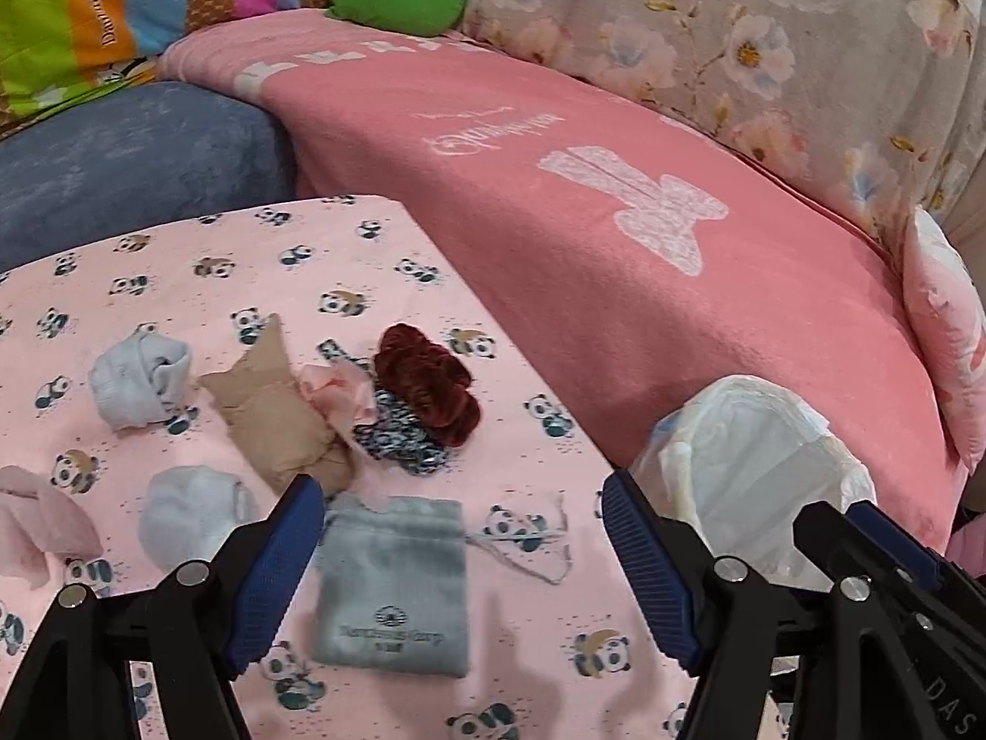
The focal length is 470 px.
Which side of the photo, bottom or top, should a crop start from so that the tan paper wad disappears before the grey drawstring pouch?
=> top
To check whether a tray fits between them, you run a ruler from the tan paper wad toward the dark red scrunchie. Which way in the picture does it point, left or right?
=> right
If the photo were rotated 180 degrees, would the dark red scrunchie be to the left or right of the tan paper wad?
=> left
